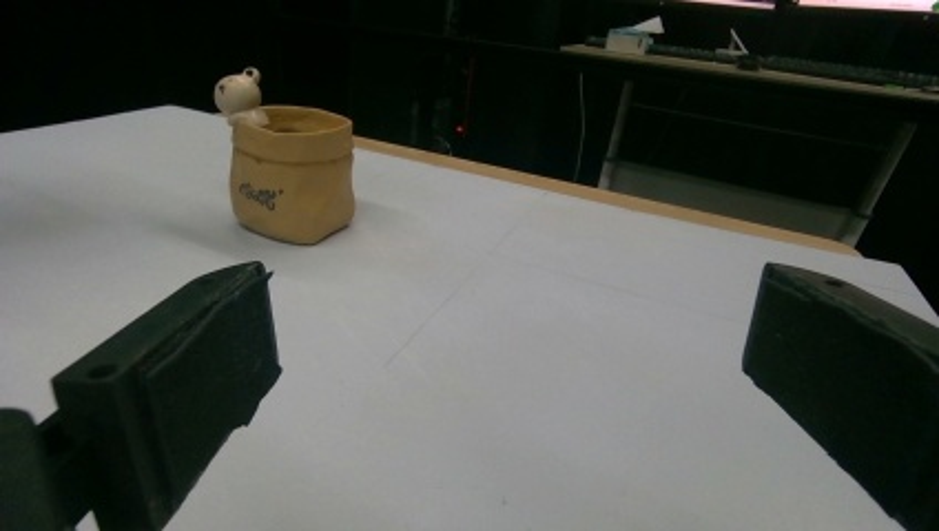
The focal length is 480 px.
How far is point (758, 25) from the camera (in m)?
1.573
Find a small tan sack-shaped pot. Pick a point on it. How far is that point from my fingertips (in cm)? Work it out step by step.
Where the fingertips would meet: pixel (506, 293), depth ≈ 11.2 cm
Small tan sack-shaped pot: pixel (291, 155), depth ≈ 29.4 cm
Ahead = object depth − fingertip depth = 29.4 − 11.2 = 18.2 cm
Right of the fingertips ≈ -11.7 cm
Down from the fingertips ≈ -7.4 cm
Distance = √(ahead² + right² + down²) = √(18.2² + (-11.7)² + (-7.4)²) = 22.9 cm
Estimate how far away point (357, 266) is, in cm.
31.0
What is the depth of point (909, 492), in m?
0.063
